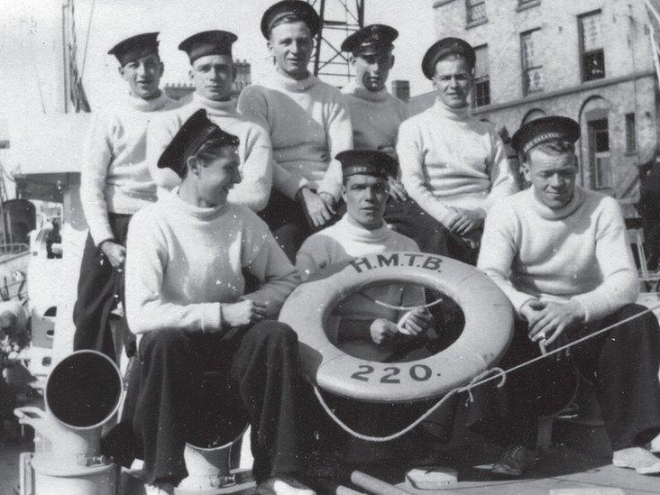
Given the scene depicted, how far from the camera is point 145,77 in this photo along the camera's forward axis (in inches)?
189

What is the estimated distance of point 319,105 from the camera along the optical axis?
4957mm

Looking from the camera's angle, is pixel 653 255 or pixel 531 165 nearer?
pixel 531 165

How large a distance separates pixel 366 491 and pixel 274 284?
0.91 metres

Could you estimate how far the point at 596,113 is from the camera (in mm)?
21679

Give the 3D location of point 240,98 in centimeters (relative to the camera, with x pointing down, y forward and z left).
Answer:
(-75, 492, 45)

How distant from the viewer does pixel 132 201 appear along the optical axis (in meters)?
4.79

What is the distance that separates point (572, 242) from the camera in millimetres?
3940

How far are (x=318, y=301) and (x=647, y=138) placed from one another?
17.9m

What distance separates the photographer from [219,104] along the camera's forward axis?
4.58 m

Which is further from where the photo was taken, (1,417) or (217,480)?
(1,417)

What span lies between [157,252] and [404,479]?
1.27 meters

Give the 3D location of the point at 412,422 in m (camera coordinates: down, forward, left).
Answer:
(0.68, 3.76, -0.32)

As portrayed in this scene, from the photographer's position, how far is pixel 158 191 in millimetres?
4498

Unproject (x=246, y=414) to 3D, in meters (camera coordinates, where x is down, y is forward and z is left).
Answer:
(0.62, 3.60, 0.31)

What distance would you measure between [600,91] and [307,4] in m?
18.0

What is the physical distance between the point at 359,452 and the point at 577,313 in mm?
1082

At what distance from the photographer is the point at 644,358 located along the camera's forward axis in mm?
3536

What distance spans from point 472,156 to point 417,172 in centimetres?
31

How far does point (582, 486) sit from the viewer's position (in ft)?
10.9

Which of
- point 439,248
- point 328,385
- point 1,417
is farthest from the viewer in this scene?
point 1,417

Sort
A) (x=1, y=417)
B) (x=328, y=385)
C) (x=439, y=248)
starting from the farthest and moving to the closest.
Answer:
1. (x=1, y=417)
2. (x=439, y=248)
3. (x=328, y=385)

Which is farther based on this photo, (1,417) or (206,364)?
(1,417)
